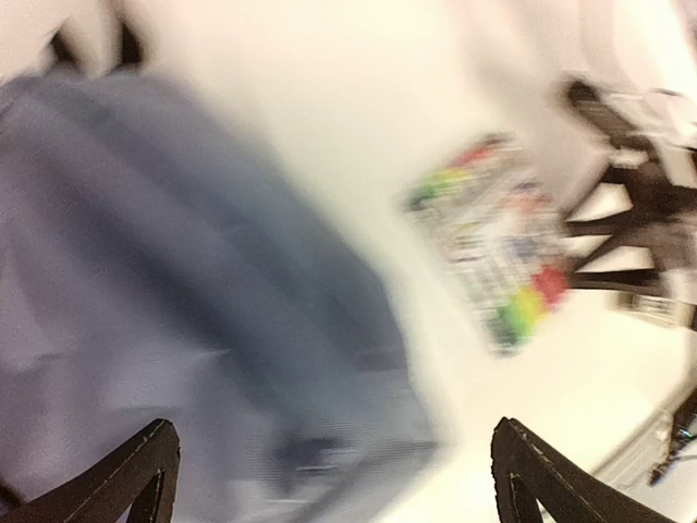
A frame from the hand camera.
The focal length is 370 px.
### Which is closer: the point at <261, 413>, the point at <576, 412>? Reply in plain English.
Looks like the point at <261, 413>.

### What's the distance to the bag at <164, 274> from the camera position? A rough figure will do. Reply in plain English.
It's roughly 21 cm from the lens.

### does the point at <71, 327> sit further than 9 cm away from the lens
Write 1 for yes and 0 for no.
1

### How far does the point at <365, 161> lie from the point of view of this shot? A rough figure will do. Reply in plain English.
23 cm.

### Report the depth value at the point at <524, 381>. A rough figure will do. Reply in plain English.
Depth: 27 cm.

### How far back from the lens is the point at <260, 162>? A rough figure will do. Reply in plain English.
It's 22 cm away.

